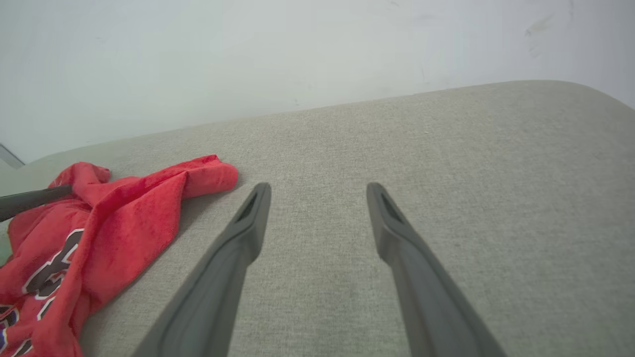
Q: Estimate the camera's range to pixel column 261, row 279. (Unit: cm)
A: 17.7
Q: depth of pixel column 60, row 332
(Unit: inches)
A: 5.8
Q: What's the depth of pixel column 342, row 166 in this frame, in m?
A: 0.249
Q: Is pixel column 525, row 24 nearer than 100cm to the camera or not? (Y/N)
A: Y
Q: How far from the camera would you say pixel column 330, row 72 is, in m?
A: 0.504
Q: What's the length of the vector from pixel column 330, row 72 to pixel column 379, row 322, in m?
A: 0.471
